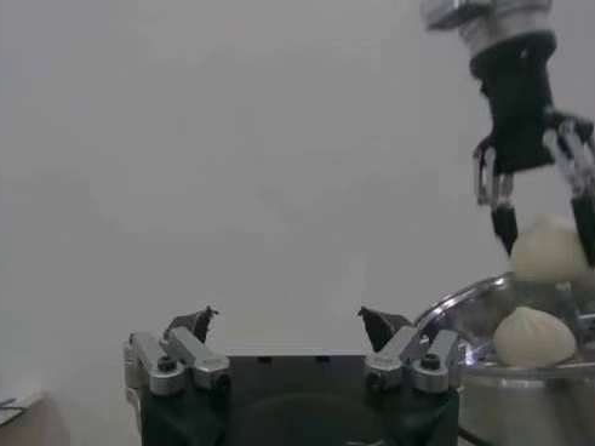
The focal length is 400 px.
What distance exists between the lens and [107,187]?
69.8cm

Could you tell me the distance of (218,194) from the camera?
2.266 ft

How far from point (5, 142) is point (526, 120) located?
82.7cm

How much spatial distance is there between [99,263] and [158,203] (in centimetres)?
15.6

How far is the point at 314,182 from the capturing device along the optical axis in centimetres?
68.5

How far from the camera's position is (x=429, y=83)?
2.235ft

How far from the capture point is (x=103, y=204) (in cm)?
69.9

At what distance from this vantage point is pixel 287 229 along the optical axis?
68.8 centimetres

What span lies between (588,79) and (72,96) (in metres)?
0.892

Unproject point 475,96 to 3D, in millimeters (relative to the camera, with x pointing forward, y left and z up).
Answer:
(681, -293, 209)

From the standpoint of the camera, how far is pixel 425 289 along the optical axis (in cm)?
68.6

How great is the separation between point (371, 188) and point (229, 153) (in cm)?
25.0

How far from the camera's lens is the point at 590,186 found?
1.015 feet

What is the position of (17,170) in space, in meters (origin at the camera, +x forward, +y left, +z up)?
(0.705, 0.527, 0.099)

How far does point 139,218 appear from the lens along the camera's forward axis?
0.696 metres

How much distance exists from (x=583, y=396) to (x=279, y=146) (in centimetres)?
53.0

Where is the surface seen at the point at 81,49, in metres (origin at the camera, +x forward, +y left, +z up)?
(0.699, 0.396, 0.319)

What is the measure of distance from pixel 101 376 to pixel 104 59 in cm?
57.7
